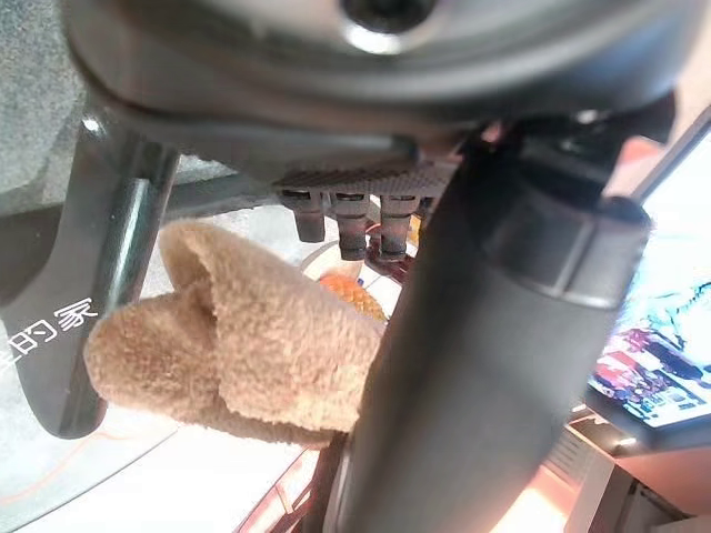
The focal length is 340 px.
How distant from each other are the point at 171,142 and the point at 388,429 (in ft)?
0.231

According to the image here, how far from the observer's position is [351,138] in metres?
0.059

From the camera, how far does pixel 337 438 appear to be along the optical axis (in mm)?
97

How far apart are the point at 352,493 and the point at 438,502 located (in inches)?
0.88

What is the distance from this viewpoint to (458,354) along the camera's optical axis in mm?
60

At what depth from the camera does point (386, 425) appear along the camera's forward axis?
0.070m

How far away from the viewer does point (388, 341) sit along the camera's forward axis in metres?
0.071

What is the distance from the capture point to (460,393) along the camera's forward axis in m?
0.061

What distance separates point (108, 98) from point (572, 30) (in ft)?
0.238

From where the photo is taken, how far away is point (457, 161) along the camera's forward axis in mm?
64

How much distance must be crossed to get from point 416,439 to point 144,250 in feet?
1.049

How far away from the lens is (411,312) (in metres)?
0.066

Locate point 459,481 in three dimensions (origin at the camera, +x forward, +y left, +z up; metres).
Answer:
(0.066, -0.017, -0.039)

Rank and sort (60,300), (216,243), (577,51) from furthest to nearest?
(60,300), (216,243), (577,51)

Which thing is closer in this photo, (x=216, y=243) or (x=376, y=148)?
(x=376, y=148)

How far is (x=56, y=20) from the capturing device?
194 mm

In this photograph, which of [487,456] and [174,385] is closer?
[487,456]

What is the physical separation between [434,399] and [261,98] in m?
0.060

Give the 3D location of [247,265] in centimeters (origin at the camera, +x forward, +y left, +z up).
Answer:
(9.0, 3.3, 0.4)

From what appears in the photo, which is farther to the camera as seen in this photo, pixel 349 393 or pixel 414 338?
pixel 349 393

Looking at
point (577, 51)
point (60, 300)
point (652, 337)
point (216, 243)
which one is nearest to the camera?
point (577, 51)

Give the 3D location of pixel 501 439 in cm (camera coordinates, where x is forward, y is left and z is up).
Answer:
(6.2, -2.4, -2.9)
